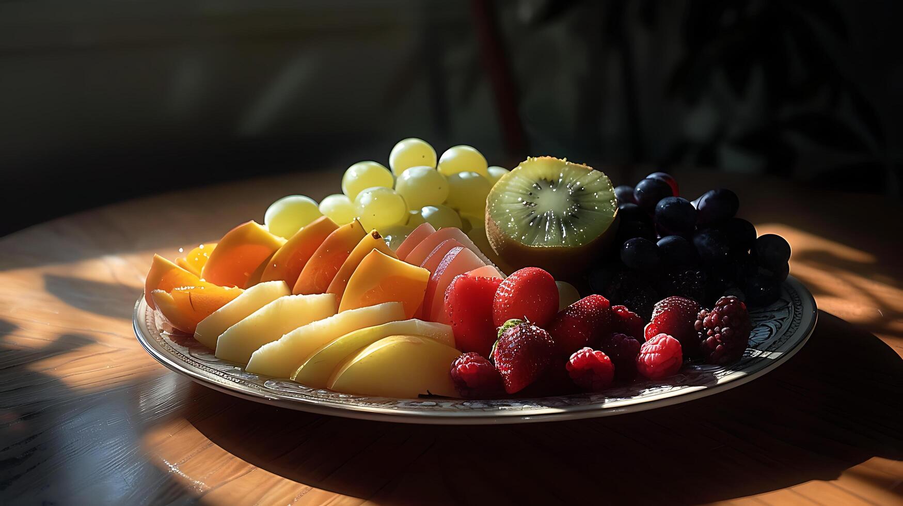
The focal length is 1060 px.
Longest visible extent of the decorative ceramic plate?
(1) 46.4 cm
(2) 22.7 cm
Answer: 2
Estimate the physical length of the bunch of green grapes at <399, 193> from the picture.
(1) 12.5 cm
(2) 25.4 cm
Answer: 1
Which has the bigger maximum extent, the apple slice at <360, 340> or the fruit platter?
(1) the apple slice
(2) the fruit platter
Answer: 2
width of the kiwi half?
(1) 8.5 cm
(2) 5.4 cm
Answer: 2
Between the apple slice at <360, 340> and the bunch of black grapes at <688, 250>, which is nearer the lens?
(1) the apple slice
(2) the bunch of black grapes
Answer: 1
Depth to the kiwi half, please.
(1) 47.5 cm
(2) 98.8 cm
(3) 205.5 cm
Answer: 1
